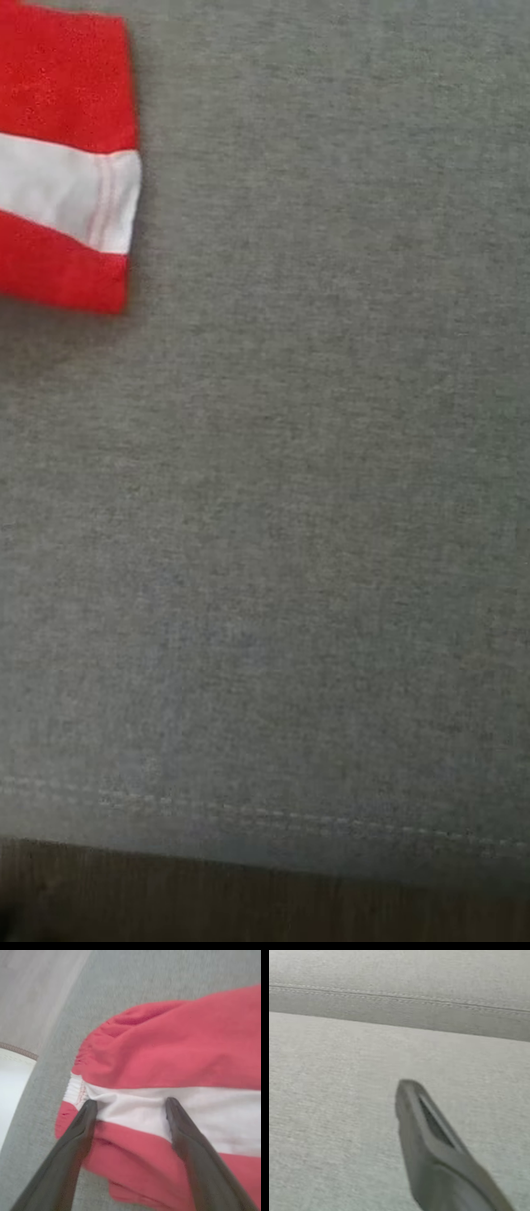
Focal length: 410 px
**Depth to point (272, 960), please.**
53.5 cm

**Depth reading at point (436, 1061)?**
28.8 cm

**Of point (415, 1000) and point (455, 1094), which sits deeper in the scene?**
Point (415, 1000)

